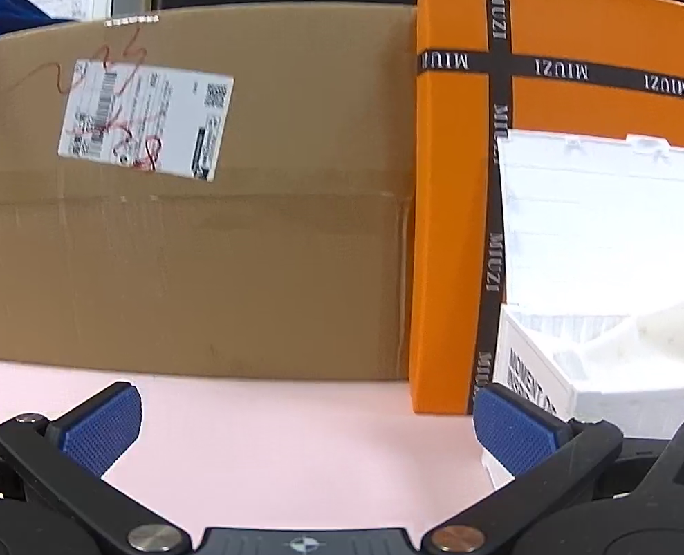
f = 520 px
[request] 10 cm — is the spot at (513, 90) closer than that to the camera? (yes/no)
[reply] No.
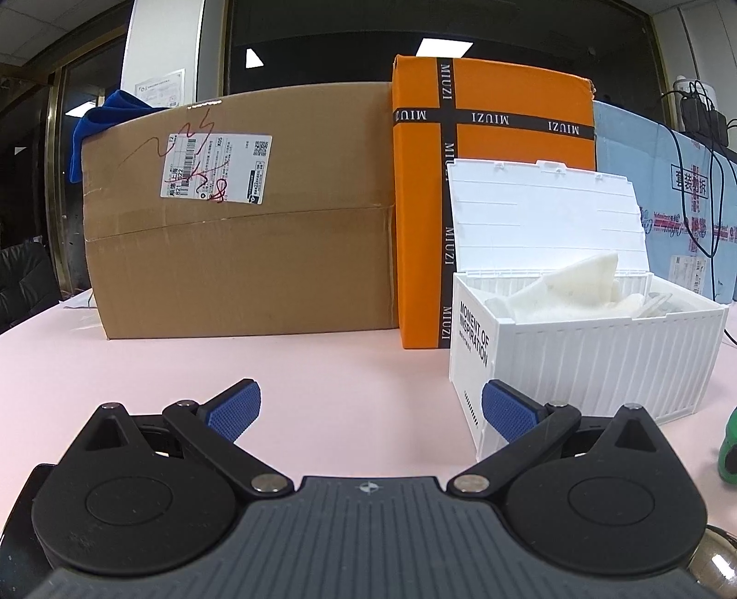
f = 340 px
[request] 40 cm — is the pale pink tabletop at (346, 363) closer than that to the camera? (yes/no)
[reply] Yes.
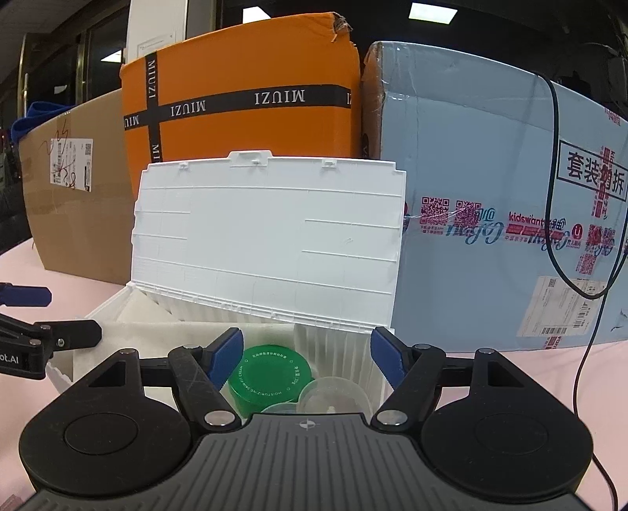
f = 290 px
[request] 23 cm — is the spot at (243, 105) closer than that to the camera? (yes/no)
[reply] Yes.
